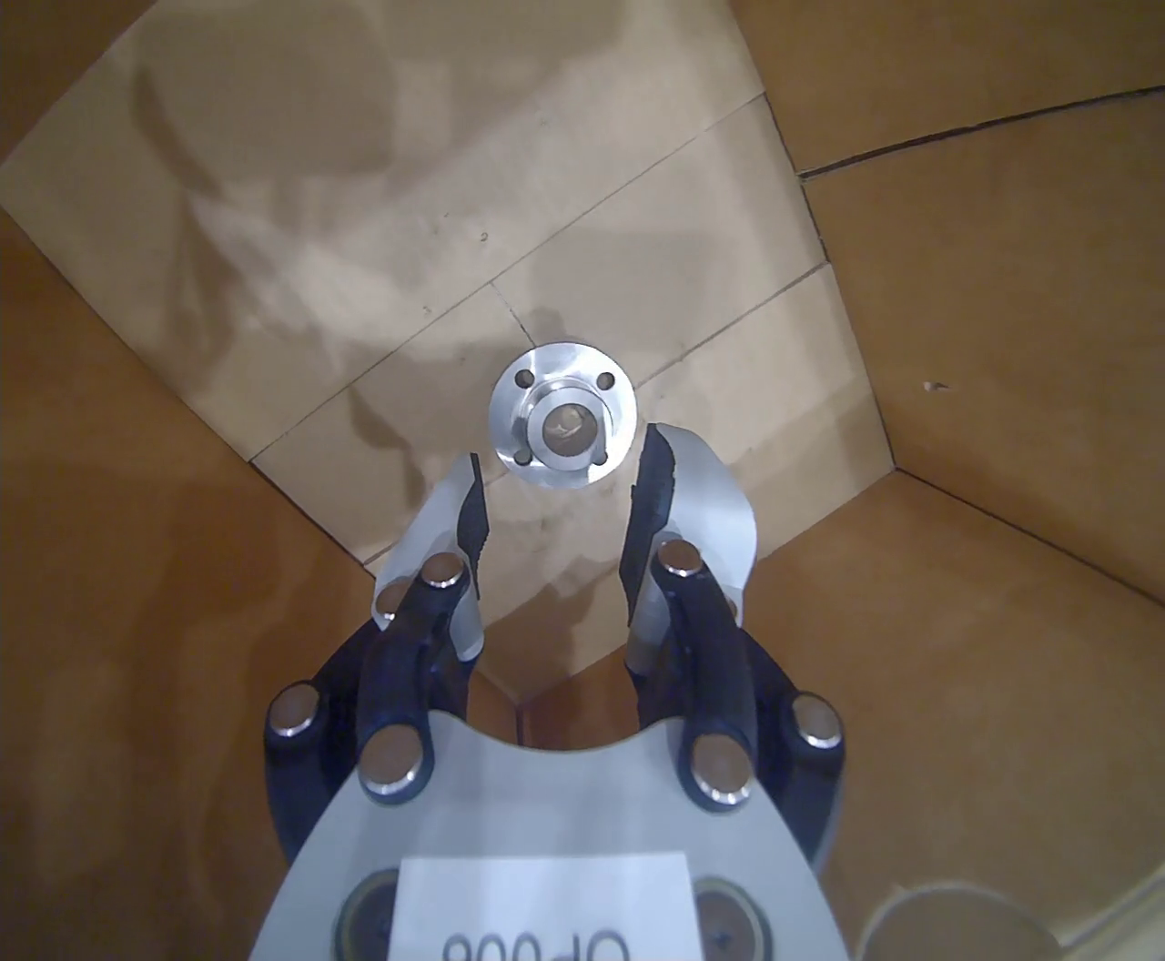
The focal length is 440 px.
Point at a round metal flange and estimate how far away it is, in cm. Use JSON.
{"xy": [561, 415], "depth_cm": 17.3}
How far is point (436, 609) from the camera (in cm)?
7.9
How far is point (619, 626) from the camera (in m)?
0.227
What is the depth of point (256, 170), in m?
0.129
